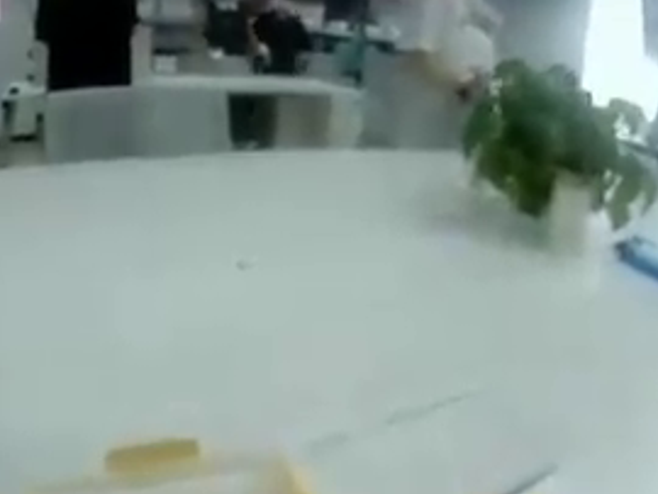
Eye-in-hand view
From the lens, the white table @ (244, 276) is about 601 mm away.
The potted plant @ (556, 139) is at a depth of 766 mm.
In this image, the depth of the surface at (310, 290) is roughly 585 mm.
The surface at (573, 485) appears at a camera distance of 338 mm.
